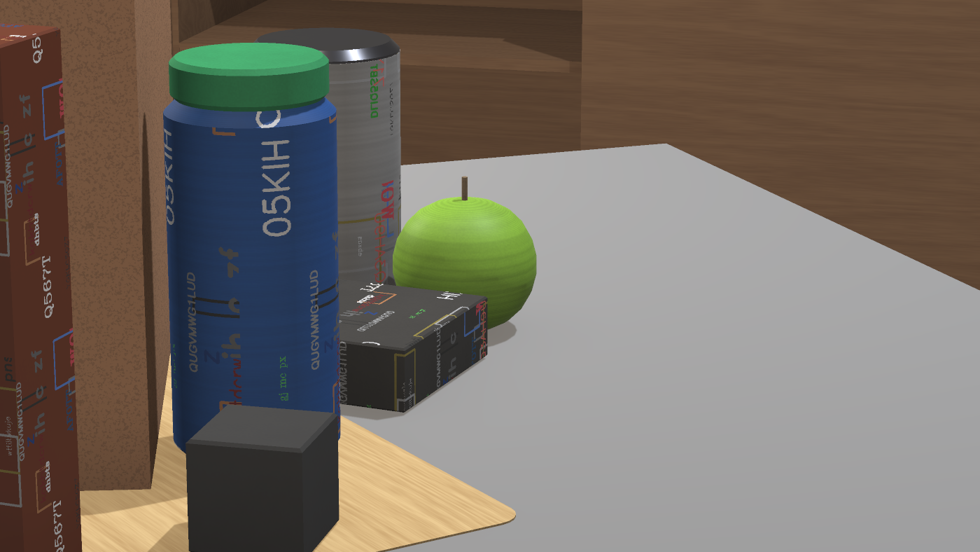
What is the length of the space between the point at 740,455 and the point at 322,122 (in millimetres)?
201

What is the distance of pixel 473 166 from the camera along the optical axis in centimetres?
141.5

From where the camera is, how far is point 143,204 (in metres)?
0.897

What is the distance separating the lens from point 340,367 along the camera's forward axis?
3.276 feet

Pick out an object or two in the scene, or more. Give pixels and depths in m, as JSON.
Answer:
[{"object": "jar", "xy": [251, 232], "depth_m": 0.895}]

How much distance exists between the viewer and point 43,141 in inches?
31.05

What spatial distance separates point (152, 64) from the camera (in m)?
0.968

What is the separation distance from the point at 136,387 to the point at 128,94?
105 mm

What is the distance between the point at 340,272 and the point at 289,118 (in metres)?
0.215

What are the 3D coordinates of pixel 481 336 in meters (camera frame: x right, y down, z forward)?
(-0.004, 0.025, 1.057)

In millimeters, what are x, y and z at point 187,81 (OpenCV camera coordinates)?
(-106, -68, 891)

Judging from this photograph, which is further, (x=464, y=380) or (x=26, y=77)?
(x=464, y=380)

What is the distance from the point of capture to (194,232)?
901mm

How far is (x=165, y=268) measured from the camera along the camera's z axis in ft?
3.417

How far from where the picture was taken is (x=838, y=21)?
7.069ft

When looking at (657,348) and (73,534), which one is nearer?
(73,534)

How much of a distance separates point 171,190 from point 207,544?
13.6 centimetres

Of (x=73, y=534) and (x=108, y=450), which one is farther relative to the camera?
(x=108, y=450)
